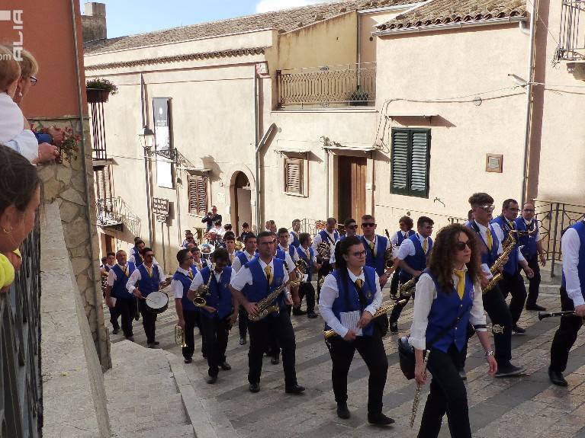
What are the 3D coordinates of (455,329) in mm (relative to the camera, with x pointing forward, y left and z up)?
(4475, -1265, -857)

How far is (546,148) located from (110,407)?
9.62 m

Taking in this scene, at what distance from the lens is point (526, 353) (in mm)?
7140

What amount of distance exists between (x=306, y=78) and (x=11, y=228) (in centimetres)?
1632

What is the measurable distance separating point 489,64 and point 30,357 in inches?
476

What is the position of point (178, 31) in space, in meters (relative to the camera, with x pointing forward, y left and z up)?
(27.46, 5.32, 8.75)

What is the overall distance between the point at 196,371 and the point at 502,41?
9.27 m

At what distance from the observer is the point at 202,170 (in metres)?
21.0

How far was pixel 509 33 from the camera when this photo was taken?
40.3 feet

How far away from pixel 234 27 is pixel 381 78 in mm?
10161

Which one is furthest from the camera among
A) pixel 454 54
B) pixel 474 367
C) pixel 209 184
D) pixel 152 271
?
pixel 209 184

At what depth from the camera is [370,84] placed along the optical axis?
16796 mm

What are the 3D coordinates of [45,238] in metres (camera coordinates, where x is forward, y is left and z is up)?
(6.06, 2.51, -0.20)

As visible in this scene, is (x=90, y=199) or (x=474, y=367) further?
(x=90, y=199)

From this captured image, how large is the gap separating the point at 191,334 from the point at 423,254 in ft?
12.4

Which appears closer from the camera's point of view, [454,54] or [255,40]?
[454,54]

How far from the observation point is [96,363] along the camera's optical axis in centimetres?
501

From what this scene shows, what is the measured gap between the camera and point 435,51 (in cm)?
1373

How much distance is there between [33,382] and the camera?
2616 mm

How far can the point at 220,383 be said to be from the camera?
8005mm

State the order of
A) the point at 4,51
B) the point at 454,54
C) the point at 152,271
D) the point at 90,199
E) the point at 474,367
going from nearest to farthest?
1. the point at 4,51
2. the point at 474,367
3. the point at 90,199
4. the point at 152,271
5. the point at 454,54

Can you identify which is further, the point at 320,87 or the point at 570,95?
the point at 320,87

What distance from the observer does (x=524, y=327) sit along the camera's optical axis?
26.8 feet
